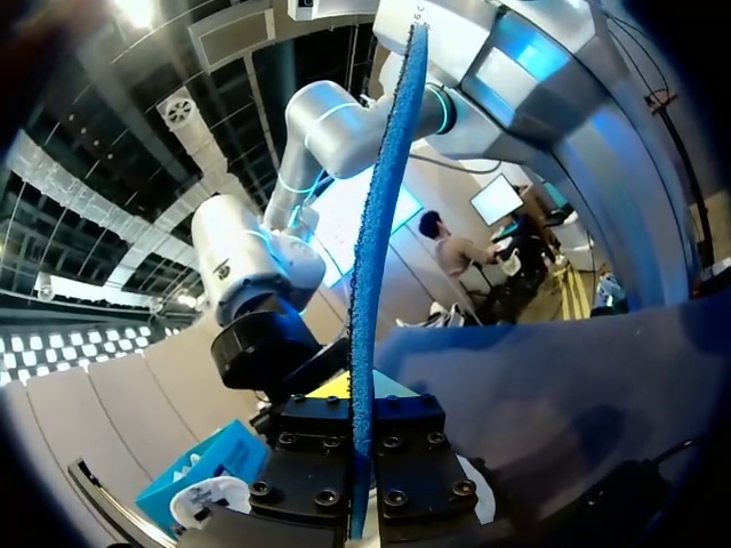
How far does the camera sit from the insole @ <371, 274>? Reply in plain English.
Along the camera's viewing axis, the insole @ <371, 274> is 0.06 m out.
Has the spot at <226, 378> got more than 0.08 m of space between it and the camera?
yep
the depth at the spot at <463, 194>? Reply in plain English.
The z-distance from the camera to the spot at <463, 194> is 2.42 m.
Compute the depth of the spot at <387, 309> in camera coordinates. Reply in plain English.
The spot at <387, 309> is at a depth of 2.19 m.
